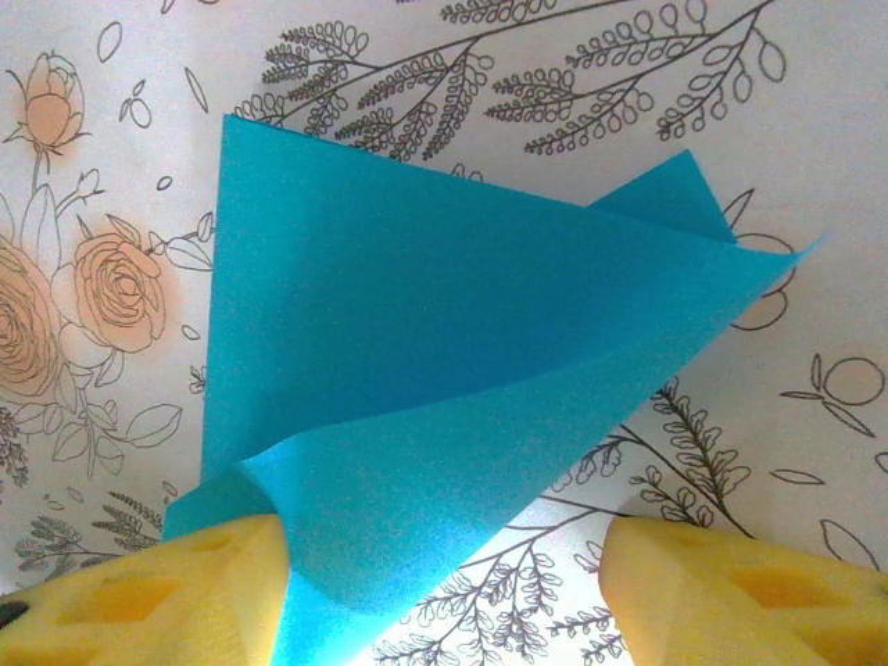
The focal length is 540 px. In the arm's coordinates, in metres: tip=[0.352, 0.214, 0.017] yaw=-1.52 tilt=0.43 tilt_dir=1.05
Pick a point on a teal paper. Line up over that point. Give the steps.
Teal paper: at (430, 336)
Going straight down, the gripper lands at: (456, 536)
Gap right in the image ≈ -0.004 m
Gap up in the image ≈ 0.035 m
Image right, in the arm's axes = (cos(yaw), sin(yaw)) = (cos(-1.52), sin(-1.52)) = (0.051, -0.999)
Image up, in the arm's axes = (-sin(yaw), cos(yaw)) = (0.999, 0.051)
Move = gap right · image right + gap up · image up = -0.004 · (0.051, -0.999) + 0.035 · (0.999, 0.051) = (0.035, 0.006) m
Target = tip + move = (0.352, 0.214) + (0.035, 0.006) = (0.387, 0.220) m
Distance to move = √(0.035² + 0.006²) = 0.036 m
Lined up before moving (within 0.02 m)? 0.036 ≥ 0.02, so no
